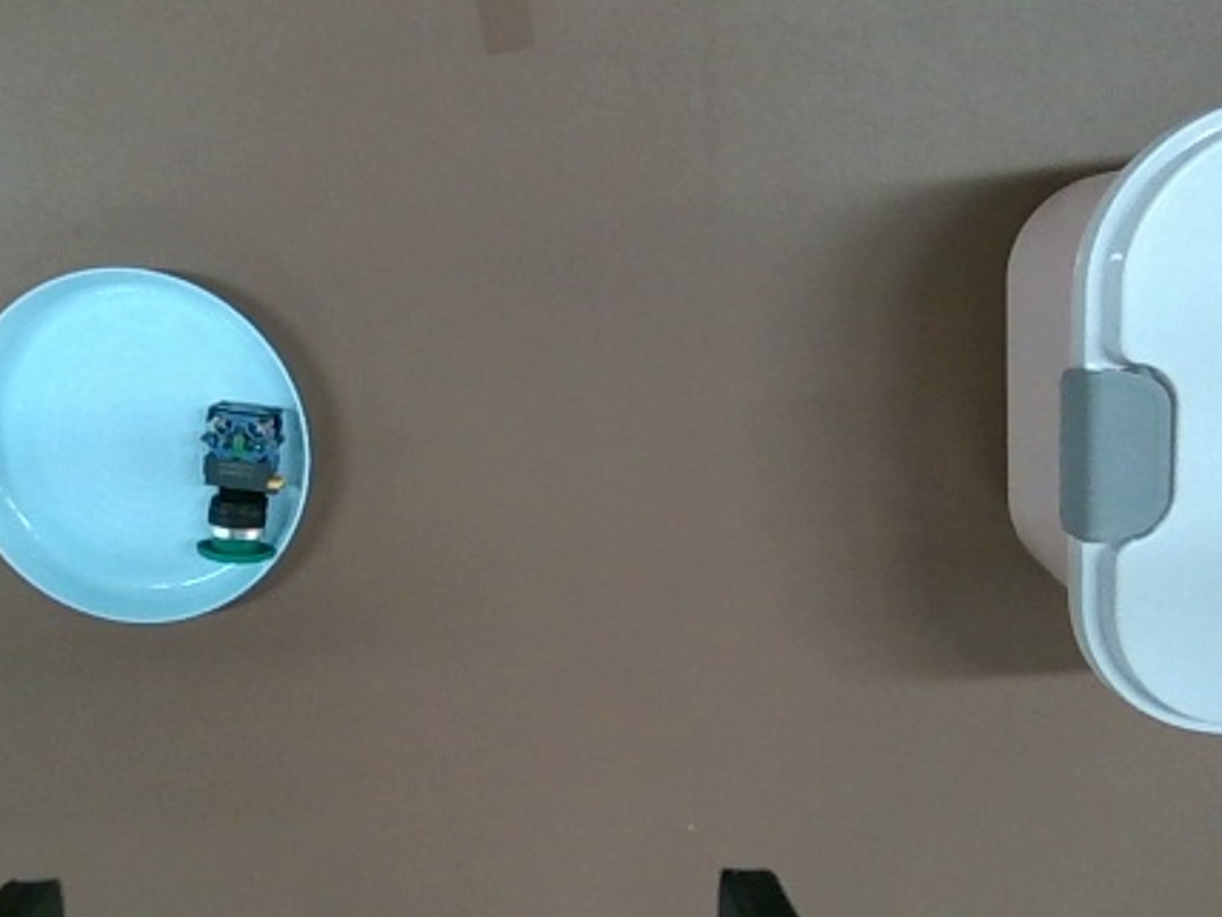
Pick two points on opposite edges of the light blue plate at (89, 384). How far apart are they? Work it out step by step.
Actual size ≈ 18.4 cm
Opposite edges: (132, 269), (132, 621)
Apparent size = 621 − 269 = 352 px
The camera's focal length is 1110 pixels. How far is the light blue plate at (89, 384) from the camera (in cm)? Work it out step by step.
Depth = focal length × actual size / apparent size = 1110 × 18.4 / 352 = 58.0 cm
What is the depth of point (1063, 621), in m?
0.571
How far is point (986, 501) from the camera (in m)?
0.559
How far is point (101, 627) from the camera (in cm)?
60.8
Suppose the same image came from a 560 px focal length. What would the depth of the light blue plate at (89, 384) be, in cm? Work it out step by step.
Depth = focal length × actual size / apparent size = 560 × 18.4 / 352 = 29.3 cm
